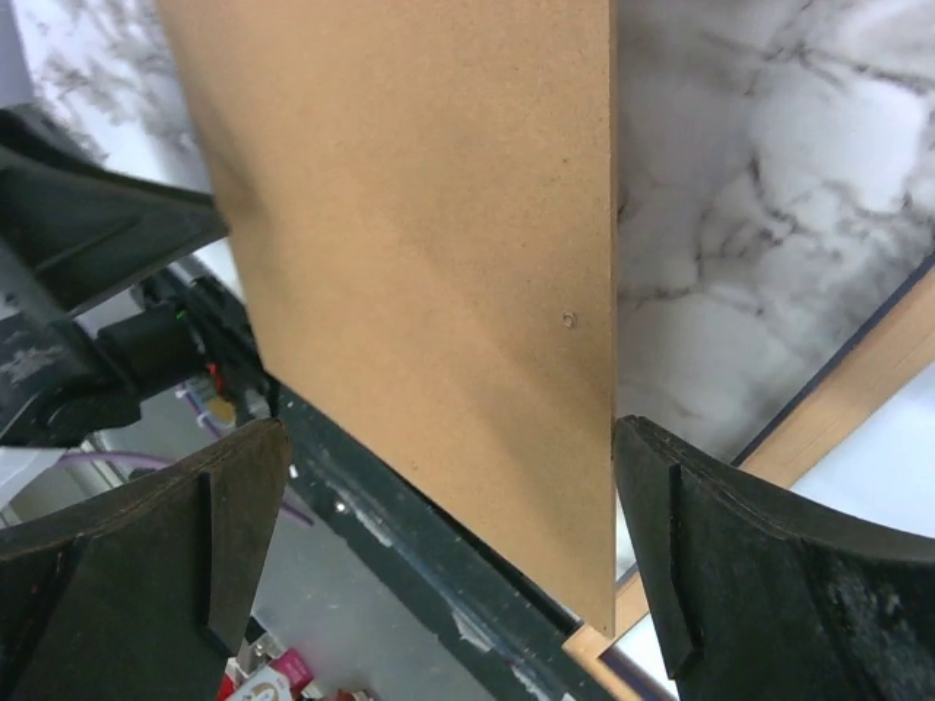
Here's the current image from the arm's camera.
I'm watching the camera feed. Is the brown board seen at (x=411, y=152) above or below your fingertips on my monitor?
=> In the image, the brown board seen at (x=411, y=152) is above the fingertips.
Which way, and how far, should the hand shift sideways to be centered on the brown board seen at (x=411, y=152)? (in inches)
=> That's 0.5 inches left.
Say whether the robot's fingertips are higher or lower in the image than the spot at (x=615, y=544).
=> In the image, the robot's fingertips appear higher than the spot at (x=615, y=544).
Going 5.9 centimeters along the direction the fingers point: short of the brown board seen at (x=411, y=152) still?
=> yes
